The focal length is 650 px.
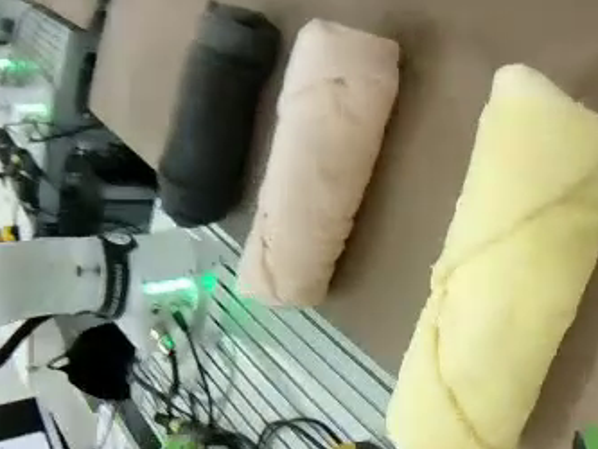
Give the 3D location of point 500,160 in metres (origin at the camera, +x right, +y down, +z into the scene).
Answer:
(0.096, -0.032, 0.304)

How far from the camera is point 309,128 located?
17.37 inches

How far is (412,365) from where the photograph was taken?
350mm

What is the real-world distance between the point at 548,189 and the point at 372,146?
183 mm

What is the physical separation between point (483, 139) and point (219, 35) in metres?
0.32

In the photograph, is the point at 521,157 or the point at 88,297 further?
the point at 88,297

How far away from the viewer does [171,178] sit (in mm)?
605

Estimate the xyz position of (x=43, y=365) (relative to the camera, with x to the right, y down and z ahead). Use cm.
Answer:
(-89.7, 46.4, 212.2)

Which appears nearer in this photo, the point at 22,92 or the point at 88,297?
the point at 88,297

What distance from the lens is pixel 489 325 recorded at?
1.025ft

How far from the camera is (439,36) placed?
17.23 inches

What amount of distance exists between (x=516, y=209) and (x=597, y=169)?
0.143ft

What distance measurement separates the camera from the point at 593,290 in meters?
0.34

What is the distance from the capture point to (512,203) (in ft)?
0.98

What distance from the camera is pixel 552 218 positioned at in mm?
293

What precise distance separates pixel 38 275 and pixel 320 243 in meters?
0.55

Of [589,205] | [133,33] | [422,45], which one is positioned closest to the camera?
[589,205]

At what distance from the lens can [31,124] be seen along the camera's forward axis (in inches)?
74.47

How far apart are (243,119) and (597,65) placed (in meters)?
0.33

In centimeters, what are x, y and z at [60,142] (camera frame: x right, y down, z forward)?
(-73.9, -25.8, 192.2)

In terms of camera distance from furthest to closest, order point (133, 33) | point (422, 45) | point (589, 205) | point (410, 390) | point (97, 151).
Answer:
point (97, 151), point (133, 33), point (422, 45), point (410, 390), point (589, 205)

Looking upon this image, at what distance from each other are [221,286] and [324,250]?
19.03 inches

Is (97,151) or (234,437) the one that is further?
(97,151)
